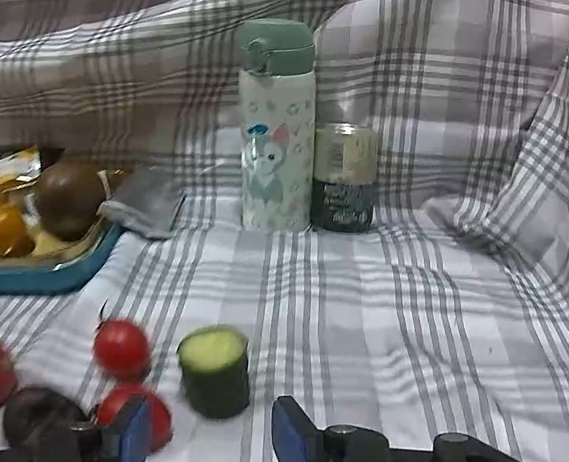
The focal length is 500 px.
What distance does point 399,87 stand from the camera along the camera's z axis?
44.6cm

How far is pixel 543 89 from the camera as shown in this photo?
406 millimetres

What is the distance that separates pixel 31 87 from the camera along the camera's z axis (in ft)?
1.465

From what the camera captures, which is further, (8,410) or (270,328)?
(270,328)

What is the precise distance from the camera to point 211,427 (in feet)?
0.805

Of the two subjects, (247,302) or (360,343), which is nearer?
(360,343)

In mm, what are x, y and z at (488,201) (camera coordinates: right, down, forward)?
(190, -31, 443)

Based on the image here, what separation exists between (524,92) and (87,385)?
1.375ft

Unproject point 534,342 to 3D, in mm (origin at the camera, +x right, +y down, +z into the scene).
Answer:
(176, 72, 317)

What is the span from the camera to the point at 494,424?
22.5 centimetres

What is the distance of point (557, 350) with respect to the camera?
1.005ft

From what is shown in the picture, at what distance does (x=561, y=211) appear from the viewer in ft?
1.223

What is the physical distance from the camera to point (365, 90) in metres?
0.457

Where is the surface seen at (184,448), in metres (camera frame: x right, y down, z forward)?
(-0.048, 0.107, 0.231)

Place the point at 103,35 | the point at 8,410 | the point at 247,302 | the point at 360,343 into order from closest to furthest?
1. the point at 8,410
2. the point at 360,343
3. the point at 247,302
4. the point at 103,35

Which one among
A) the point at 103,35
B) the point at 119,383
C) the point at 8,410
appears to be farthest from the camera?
the point at 103,35

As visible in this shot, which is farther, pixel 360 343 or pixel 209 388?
pixel 360 343

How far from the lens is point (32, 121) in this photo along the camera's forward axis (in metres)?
0.498

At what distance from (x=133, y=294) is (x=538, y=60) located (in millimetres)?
397

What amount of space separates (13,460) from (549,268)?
0.406 m

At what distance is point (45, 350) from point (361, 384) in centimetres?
19.4

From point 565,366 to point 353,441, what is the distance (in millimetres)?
269

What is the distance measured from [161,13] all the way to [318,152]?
0.195 metres
